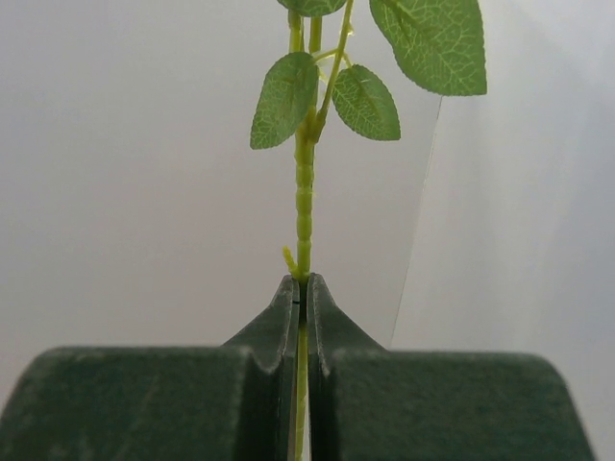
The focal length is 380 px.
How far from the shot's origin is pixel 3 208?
0.472 m

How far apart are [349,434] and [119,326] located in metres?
0.584

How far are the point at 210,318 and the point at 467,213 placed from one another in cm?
39.9

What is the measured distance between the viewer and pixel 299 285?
0.428 feet

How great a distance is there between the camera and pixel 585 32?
14.82 inches

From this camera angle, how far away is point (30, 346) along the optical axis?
0.508 metres

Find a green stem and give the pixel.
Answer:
(304,193)

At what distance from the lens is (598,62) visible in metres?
0.362

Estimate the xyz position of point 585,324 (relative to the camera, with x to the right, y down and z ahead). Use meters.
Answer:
(0.261, 0.084, 0.351)

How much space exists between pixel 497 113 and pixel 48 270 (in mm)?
622

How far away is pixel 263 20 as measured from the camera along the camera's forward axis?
1.615 ft

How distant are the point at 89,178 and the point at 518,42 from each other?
1.855 ft

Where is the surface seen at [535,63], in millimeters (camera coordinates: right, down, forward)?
(262, -196, 428)

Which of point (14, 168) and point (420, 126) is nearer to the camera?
point (14, 168)

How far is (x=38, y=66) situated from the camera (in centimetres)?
44.1

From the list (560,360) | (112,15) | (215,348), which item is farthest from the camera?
(112,15)

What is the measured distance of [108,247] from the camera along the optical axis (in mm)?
514

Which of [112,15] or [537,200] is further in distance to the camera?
[112,15]
